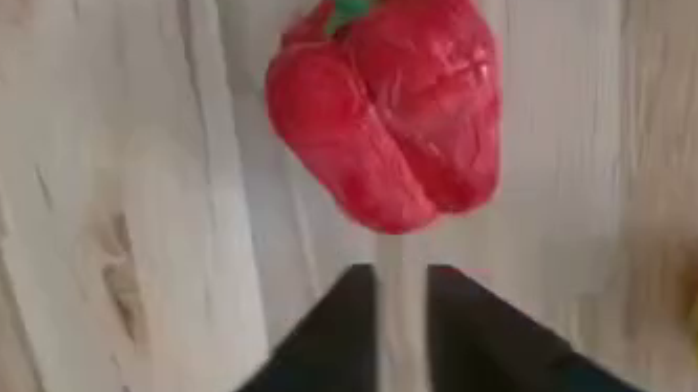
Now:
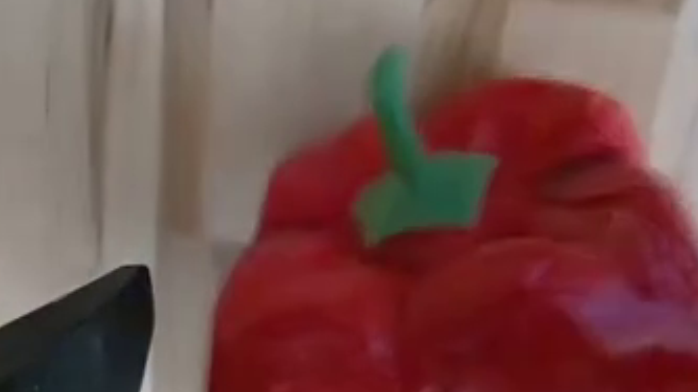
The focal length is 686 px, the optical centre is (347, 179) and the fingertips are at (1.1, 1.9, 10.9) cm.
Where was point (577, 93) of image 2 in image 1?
out of view
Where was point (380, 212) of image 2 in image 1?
[333, 23]
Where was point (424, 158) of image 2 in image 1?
out of view
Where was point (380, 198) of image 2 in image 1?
[333, 18]
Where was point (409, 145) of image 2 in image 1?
out of view
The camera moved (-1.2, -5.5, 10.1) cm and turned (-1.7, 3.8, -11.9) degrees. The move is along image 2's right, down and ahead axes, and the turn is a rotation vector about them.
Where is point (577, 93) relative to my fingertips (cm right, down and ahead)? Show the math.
Match in image 1: out of view, so can't triangulate
Estimated depth ≈ 10.0 cm
Right of the camera = (x − centre x) × depth ÷ focal length = (577 − 347) × 10.0 ÷ 686 = 3.4 cm
Down from the camera = (y − centre y) × depth ÷ focal length = (93 − 179) × 10.0 ÷ 686 = -1.3 cm
From the fingertips = (right, down, depth) − fingertips = (3.4, -1.3, 10.0) − (1.1, 1.9, 10.9) = (2.3, -3.2, -0.9) cm
Between the fingers? no
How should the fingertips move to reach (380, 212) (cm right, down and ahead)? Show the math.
Match in image 1: (333, 23)
Lens distortion: small
Without the rotation = (333, 23) rotated by (1.7, -3.8, 11.9) degrees = (322, -3)
Shift in y = -3 − 212 = -215 px
Pixels from centre = -3 − 179 = -182 px
Depth = (focal length × move down − pixels from centre × move ahead) ÷ shift = (686 × (-5.5) − (-182) × 10.1) ÷ (-215) = (-3773 − (-1838.2)) ÷ (-215) = -1934.8 ÷ (-215) = 9.0 cm
Right of the camera = (x − centre x) × depth ÷ focal length = (380 − 347) × 9.0 ÷ 686 = 0.4 cm
Down from the camera = (y − centre y) × depth ÷ focal length = (212 − 179) × 9.0 ÷ 686 = 0.4 cm
From the fingertips = (right, down, depth) − fingertips = (0.4, 0.4, 9.0) − (1.1, 1.9, 10.9) = (-0.7, -1.5, -1.9) cm
Between the fingers? no
